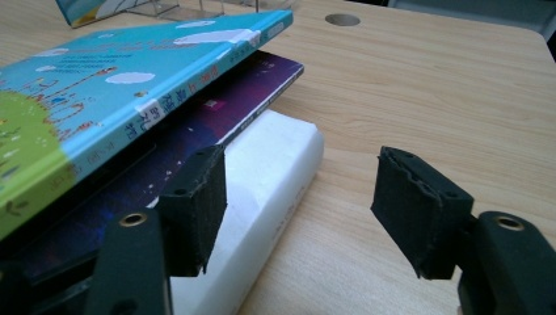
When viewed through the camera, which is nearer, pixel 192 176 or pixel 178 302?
pixel 192 176

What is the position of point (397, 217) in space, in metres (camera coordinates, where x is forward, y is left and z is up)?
(0.086, -0.037, -0.018)

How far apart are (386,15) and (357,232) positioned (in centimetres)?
37.6

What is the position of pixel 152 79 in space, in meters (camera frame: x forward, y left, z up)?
(0.146, 0.064, 0.040)

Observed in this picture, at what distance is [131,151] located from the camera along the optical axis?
14.3cm

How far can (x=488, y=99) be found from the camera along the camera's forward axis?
26.3cm

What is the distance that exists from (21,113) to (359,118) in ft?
0.730

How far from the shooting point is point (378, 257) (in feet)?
0.502

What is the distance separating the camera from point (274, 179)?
14.1cm

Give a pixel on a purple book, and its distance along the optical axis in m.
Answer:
(243, 99), 0.177 m

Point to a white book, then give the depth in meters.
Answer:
[276,171], 0.145 meters

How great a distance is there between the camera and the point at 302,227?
0.166m

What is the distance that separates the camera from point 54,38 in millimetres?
345

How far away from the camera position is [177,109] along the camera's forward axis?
0.168m

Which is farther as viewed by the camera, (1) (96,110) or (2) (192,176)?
(1) (96,110)

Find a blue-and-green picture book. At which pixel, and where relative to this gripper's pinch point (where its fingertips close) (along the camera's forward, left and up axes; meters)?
[99, 99], offset (0.027, 0.096, 0.035)

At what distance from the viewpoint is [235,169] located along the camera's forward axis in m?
0.144

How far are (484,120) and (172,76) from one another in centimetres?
24.9

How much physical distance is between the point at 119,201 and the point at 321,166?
12.7 centimetres

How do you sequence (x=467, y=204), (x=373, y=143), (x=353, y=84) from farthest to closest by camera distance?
(x=353, y=84), (x=373, y=143), (x=467, y=204)
